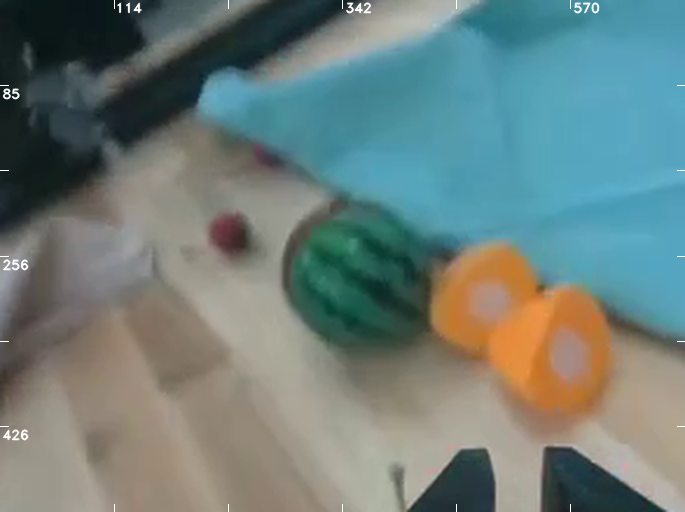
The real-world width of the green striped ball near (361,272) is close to 5.7 cm.
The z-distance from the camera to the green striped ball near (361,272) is 29.5 cm.
